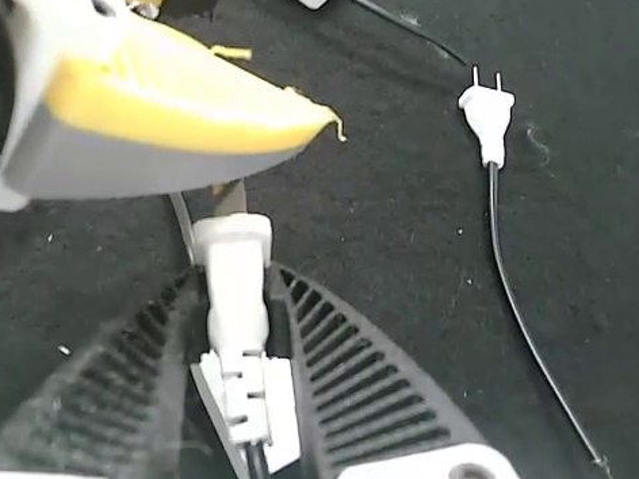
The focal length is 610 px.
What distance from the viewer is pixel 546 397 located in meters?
0.24

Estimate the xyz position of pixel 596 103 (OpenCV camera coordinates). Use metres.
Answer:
(0.148, -0.073, 0.338)

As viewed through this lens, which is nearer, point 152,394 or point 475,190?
point 152,394

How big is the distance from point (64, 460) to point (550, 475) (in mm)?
191

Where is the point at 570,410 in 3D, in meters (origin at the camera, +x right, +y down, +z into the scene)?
(0.092, 0.063, 0.237)

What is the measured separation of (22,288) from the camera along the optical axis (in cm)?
19.7

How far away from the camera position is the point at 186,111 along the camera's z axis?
3.45 inches

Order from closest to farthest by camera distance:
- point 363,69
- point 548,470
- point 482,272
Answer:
point 548,470
point 482,272
point 363,69

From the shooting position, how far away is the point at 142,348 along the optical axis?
0.10m

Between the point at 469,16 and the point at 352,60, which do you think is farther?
the point at 469,16

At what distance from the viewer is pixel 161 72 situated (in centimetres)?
8.7

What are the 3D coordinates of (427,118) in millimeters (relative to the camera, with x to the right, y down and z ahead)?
(51, -58, 293)

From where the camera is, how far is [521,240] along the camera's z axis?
27.3cm

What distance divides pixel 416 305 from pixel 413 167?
2.63 inches

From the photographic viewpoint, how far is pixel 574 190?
29.9 cm

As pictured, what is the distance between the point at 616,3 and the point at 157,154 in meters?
0.40

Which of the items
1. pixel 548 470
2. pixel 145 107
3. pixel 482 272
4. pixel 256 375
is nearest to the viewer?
pixel 145 107

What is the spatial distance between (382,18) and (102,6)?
0.861 feet

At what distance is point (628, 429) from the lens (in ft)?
0.80

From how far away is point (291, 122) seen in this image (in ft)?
0.35

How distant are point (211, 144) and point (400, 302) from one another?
158 millimetres

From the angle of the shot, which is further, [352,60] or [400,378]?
[352,60]

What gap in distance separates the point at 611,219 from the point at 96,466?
0.27 meters
